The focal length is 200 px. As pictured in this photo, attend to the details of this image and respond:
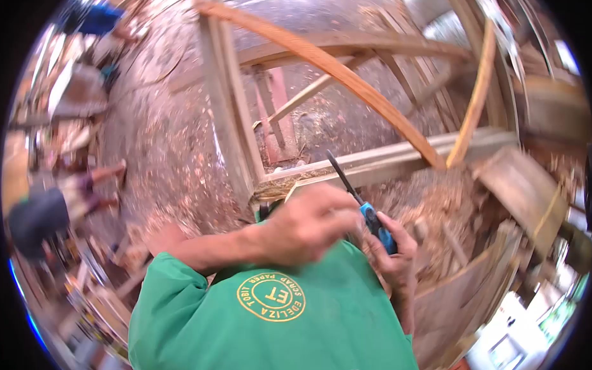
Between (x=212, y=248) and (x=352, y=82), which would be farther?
(x=352, y=82)

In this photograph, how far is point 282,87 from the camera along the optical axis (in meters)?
1.21

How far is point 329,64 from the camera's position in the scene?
1.013 ft

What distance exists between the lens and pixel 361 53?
48.5 cm

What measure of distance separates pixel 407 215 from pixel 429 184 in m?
0.34

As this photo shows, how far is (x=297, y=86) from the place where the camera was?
1227mm

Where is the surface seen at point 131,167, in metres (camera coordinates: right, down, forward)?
(-1.504, -0.170, 1.316)

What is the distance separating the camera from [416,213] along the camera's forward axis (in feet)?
4.62

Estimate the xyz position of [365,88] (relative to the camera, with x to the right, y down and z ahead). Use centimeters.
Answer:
(13.0, -18.2, 31.9)

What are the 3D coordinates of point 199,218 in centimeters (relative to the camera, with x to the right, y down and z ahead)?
(-79.2, 27.4, 145.5)

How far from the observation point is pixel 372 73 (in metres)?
1.20

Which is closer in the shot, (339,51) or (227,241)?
(227,241)

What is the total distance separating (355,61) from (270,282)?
673 mm

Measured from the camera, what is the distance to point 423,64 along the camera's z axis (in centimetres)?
113.9

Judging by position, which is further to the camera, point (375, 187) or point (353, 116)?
point (375, 187)

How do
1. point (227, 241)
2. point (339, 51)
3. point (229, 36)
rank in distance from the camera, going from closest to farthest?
point (227, 241) < point (229, 36) < point (339, 51)

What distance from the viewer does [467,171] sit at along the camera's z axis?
4.282ft

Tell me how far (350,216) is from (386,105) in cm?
24.7

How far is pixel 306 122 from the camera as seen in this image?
1289 mm

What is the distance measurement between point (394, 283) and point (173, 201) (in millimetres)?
1637

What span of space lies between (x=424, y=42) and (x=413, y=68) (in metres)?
0.64

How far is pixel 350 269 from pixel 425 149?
282 mm

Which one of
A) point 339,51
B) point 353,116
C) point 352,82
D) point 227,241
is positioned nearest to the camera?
point 227,241
